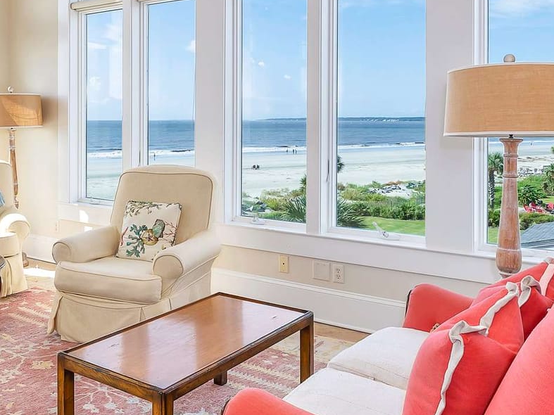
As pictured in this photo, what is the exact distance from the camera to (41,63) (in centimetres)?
534

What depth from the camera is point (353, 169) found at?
4.21m

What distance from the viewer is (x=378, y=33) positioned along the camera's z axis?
4.06m

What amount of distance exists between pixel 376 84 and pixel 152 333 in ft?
7.56

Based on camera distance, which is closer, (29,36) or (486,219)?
(486,219)

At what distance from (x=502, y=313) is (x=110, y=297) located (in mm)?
2252

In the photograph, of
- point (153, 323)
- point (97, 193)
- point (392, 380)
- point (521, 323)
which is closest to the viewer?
point (521, 323)

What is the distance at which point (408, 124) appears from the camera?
13.1 ft

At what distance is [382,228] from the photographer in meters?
4.15

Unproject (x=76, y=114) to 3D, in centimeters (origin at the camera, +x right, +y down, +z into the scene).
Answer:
(-174, -80, 528)

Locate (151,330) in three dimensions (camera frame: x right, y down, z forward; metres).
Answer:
(-0.51, 0.49, 2.52)

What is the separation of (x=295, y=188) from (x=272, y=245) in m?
0.42

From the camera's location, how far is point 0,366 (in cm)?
310

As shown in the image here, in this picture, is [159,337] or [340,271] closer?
[159,337]

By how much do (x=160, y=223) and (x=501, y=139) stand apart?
6.29ft

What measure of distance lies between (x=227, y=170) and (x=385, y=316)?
4.77 ft

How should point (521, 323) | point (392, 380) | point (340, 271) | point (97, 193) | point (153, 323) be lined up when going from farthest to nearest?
1. point (97, 193)
2. point (340, 271)
3. point (153, 323)
4. point (392, 380)
5. point (521, 323)

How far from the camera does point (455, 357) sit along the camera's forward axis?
4.68 ft

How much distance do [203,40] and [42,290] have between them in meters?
2.20

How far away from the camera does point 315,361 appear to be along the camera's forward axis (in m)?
3.52

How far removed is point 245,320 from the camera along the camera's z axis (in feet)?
8.82

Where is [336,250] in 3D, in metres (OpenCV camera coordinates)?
(0.34, 0.27, 4.12)

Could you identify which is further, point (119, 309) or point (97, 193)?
point (97, 193)
